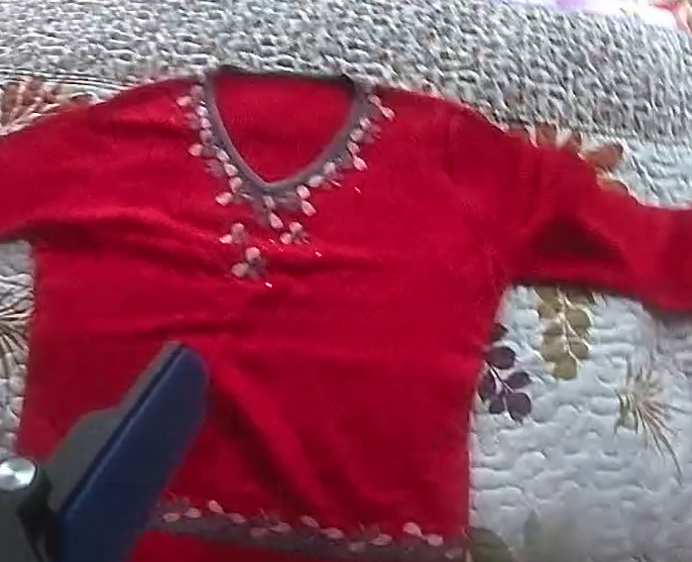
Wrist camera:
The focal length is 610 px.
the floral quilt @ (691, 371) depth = 51.4 cm.
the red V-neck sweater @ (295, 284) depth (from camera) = 53.5 cm.
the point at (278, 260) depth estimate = 54.4 cm.
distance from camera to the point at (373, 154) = 58.7 cm.
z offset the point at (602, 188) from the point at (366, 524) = 11.4 cm.
